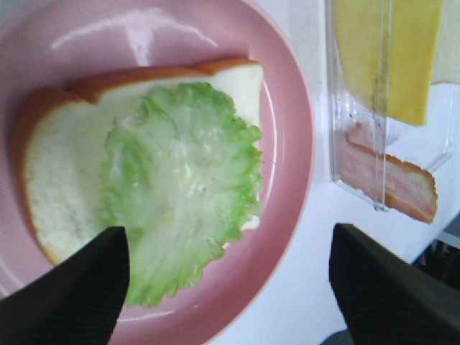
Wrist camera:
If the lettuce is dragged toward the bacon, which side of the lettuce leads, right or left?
Right

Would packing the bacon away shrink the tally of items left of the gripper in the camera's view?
No

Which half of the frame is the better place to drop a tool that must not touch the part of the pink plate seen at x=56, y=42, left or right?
Right

